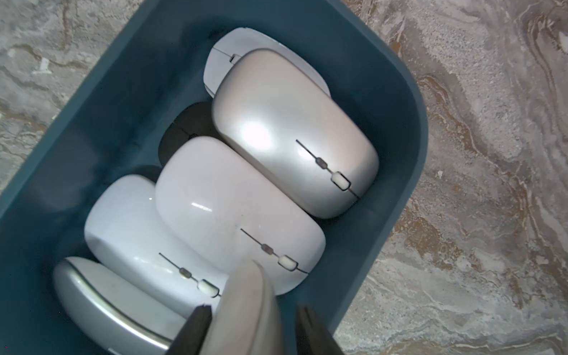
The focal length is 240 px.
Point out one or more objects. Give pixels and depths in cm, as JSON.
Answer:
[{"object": "pale mouse", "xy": [245, 341], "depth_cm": 7.6}, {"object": "storage box", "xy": [407, 124], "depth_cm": 15.6}]

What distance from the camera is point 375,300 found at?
0.22 m

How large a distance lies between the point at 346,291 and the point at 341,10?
0.468ft

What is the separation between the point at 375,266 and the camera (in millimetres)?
218

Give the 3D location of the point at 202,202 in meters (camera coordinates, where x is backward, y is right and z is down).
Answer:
(-0.129, -0.046, 0.013)

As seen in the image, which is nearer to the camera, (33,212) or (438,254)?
(33,212)

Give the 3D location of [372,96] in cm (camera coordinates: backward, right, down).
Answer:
(-16.7, 5.7, -5.0)

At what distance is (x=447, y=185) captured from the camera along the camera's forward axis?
0.788ft

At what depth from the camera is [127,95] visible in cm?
12.4

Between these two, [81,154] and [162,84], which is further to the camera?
[162,84]

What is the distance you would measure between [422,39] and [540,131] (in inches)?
6.05

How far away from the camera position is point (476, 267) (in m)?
0.25

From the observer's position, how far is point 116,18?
158 mm

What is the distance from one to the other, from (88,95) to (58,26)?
103 millimetres

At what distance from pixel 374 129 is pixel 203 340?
0.526 feet

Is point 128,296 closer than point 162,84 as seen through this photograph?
Yes

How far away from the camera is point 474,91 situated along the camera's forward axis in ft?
0.82

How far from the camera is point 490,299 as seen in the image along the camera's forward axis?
0.832 ft
